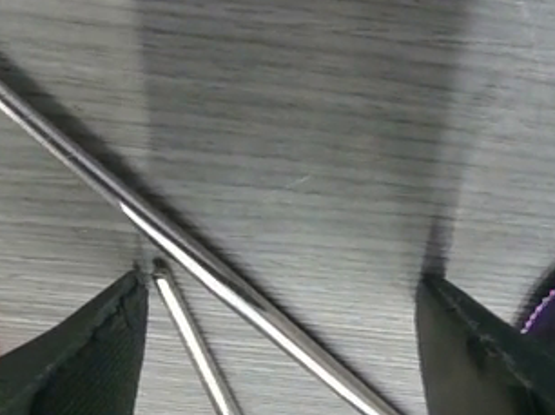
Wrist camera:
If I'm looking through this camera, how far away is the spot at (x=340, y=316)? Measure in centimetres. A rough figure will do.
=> 16 centimetres
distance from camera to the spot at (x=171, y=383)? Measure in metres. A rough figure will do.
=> 0.18 metres
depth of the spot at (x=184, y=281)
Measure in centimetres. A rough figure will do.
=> 15 centimetres
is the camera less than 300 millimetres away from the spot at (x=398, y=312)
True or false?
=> True
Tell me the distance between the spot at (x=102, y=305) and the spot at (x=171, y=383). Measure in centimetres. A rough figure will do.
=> 7 centimetres
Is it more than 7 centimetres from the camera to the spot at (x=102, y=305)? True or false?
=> True
